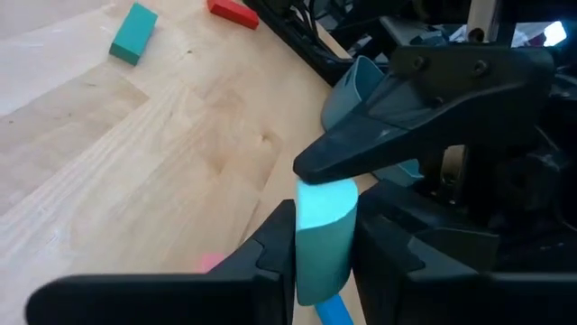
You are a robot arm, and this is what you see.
- the small teal cylinder block len: 3.5 centimetres
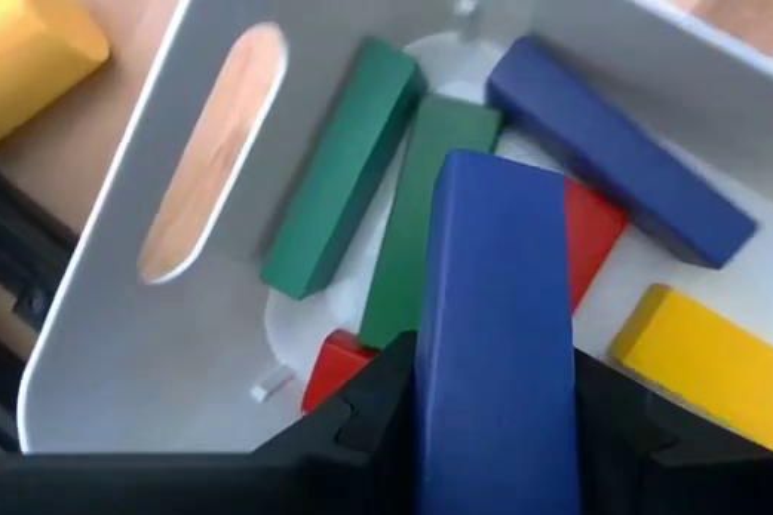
- the dark blue bar at [622, 149] len: 7.4 centimetres
